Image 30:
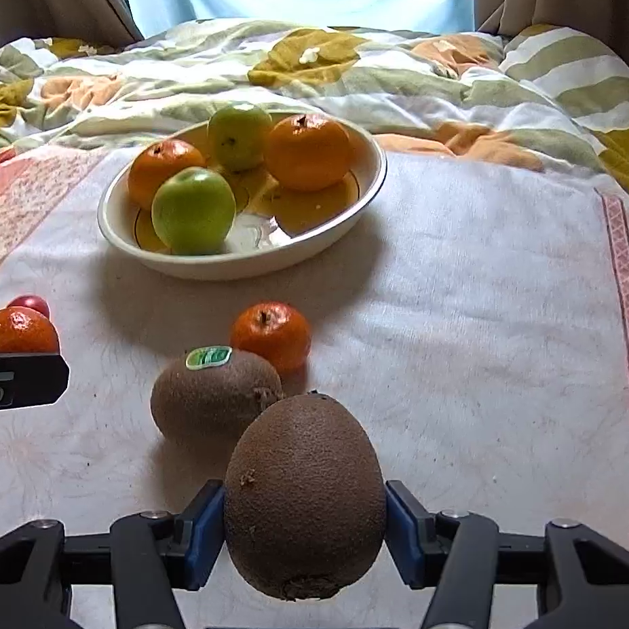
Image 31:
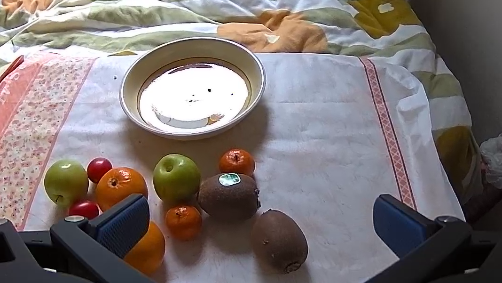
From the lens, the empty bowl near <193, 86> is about 20 inches away.
